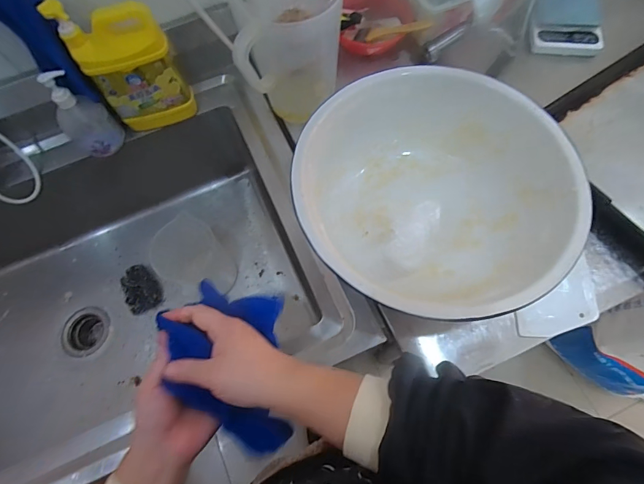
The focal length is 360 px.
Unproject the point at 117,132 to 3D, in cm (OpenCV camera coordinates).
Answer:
(-41.2, -22.1, 71.1)

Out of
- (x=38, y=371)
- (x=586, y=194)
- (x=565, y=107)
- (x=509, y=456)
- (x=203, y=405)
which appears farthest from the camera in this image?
(x=38, y=371)

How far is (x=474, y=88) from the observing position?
57.0 cm

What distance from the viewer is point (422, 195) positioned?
669mm

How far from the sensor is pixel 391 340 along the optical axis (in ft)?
1.865

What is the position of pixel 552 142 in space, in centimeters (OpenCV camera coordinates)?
(33.2, -14.4, 52.1)

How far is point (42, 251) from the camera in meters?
0.931

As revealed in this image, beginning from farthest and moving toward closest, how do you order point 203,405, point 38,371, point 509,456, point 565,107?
1. point 38,371
2. point 565,107
3. point 203,405
4. point 509,456

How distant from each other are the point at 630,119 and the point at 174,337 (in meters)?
0.868

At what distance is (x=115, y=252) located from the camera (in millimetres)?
937

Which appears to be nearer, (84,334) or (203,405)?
(203,405)

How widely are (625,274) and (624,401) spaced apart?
3.154 feet

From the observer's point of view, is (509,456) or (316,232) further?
(316,232)

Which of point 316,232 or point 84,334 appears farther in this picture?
point 84,334

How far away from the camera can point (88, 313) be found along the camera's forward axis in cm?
87.1

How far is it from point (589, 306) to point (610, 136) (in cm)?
34.0

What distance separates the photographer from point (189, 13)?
0.628 metres

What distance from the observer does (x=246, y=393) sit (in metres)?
0.306

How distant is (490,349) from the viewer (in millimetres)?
562

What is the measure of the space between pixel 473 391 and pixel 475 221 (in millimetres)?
427

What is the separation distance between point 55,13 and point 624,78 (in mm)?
1025

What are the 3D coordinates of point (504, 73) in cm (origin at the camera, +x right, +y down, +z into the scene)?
(38.9, -36.0, 76.7)

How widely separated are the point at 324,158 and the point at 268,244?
391 millimetres
